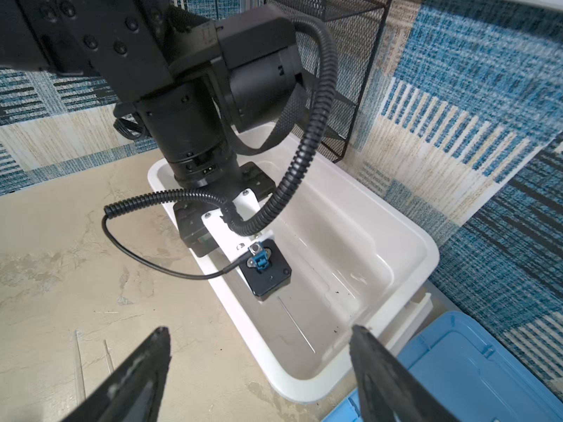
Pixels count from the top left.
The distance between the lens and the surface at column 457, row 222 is 42 centimeters.
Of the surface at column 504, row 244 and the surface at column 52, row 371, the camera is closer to the surface at column 52, row 371.
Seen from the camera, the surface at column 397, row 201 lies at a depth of 49 centimeters.
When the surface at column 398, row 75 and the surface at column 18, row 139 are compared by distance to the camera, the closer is the surface at column 398, row 75.
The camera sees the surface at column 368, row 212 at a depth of 34 centimeters.
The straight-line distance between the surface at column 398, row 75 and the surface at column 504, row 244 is 29 centimeters.
